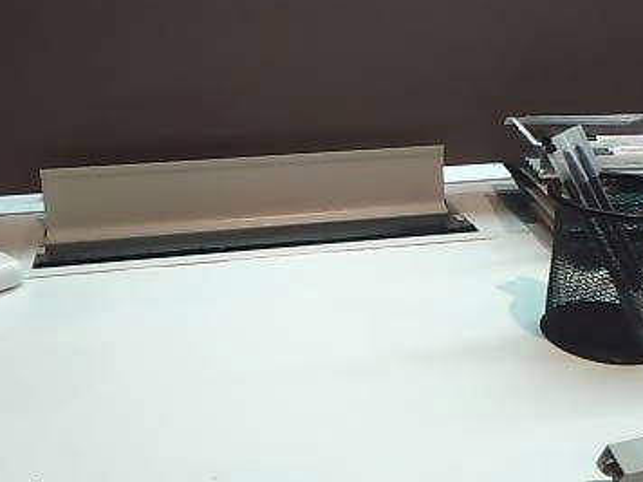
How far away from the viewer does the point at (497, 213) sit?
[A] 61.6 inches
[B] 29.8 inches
[B] 29.8 inches
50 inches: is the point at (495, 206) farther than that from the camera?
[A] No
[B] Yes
[A] No
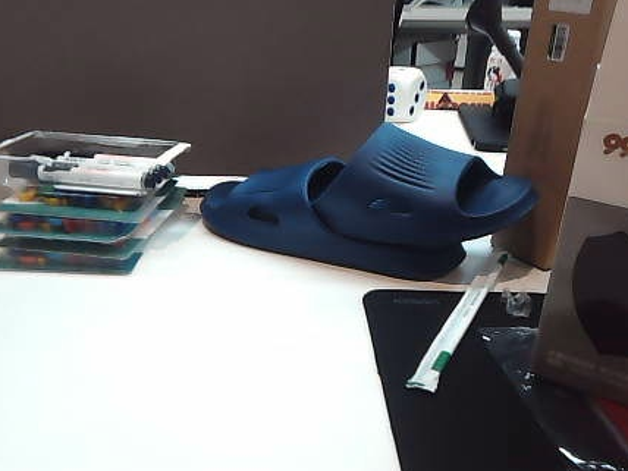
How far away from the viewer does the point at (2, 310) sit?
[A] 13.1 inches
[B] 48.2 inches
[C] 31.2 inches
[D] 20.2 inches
[D] 20.2 inches
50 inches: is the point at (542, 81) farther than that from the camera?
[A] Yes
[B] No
[B] No
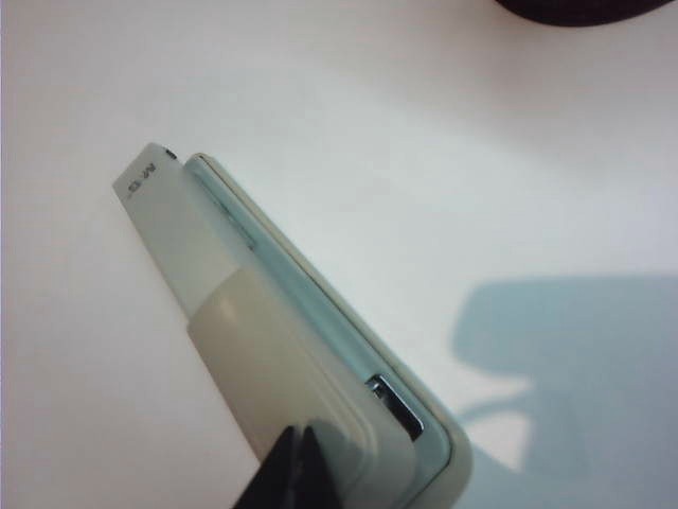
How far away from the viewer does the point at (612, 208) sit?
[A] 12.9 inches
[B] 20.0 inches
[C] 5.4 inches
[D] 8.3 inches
[C] 5.4 inches
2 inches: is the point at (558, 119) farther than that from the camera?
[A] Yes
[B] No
[A] Yes
